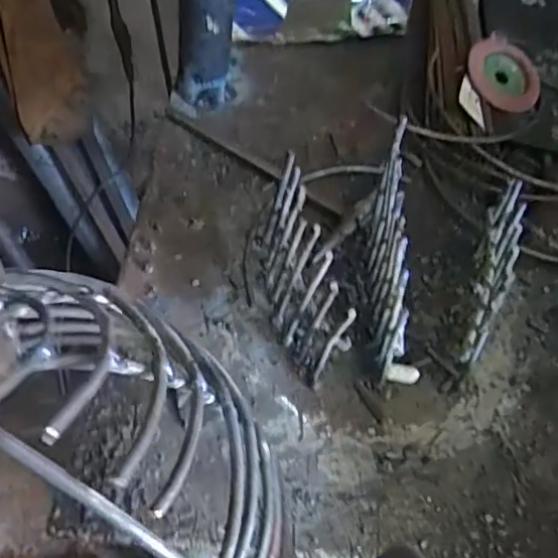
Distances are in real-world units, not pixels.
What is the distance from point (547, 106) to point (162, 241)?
16.71 inches

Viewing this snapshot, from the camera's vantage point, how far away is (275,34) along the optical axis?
25.92 inches

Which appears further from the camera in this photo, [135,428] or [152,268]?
[152,268]

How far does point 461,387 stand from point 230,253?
205 millimetres

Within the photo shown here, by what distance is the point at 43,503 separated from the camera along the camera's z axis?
1204 mm

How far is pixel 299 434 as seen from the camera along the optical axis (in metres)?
0.395

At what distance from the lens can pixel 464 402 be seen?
1.401 ft

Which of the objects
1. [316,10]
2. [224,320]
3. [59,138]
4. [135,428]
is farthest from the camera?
[59,138]

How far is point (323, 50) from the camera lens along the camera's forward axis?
2.206 feet

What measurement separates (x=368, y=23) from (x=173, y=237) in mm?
362

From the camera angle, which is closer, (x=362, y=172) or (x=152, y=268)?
(x=152, y=268)

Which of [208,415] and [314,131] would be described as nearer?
[208,415]

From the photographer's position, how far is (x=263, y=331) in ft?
1.452

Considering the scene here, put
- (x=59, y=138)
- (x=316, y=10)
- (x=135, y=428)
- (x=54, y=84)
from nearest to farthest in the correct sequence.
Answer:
(x=135, y=428) → (x=316, y=10) → (x=54, y=84) → (x=59, y=138)

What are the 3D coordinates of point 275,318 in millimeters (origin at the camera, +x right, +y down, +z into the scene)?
(-3, 30, 447)

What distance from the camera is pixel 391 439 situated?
40.1cm

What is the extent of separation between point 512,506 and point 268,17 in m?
0.525

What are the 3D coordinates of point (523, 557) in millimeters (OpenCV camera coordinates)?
(148, 169, 358)

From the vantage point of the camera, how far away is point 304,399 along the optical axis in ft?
1.347

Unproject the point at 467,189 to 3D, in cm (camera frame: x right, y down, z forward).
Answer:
(17.9, -8.4, 56.1)

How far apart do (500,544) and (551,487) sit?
0.060 m

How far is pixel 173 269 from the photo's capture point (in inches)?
18.28

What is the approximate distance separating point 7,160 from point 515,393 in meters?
1.301
